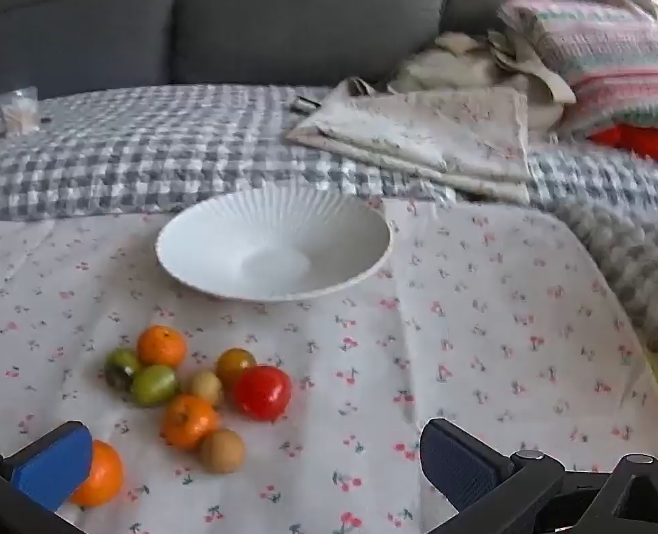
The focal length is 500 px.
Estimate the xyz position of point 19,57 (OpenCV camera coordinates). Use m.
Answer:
(-0.705, -0.514, 0.951)

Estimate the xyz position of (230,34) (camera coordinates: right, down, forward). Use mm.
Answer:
(-191, -486, 956)

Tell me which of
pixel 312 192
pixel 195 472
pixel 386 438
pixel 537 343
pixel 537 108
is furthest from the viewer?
pixel 537 108

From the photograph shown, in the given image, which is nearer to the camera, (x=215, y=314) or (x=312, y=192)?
(x=215, y=314)

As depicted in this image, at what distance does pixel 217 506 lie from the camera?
244mm

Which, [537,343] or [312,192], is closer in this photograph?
[537,343]

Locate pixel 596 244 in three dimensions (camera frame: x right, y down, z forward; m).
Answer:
(0.276, -0.027, 0.468)

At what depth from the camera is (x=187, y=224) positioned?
1.518 feet

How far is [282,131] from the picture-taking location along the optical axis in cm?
62.8

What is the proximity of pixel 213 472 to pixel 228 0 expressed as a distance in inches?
38.43

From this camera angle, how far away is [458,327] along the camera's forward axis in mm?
395

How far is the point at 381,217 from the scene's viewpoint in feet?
1.527

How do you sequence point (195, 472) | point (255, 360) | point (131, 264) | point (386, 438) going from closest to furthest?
1. point (195, 472)
2. point (386, 438)
3. point (255, 360)
4. point (131, 264)

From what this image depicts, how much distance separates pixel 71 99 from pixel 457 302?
771 mm

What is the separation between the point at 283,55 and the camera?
0.956 m

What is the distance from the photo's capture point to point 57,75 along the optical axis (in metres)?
0.961

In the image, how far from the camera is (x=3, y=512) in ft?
0.193

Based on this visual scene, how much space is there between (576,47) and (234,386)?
720 millimetres

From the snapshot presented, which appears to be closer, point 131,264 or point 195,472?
point 195,472

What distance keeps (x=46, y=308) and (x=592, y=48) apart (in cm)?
81.2

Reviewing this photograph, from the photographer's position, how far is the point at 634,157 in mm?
670

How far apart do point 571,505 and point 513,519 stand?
2.1cm

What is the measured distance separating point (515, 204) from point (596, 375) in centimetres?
26.7
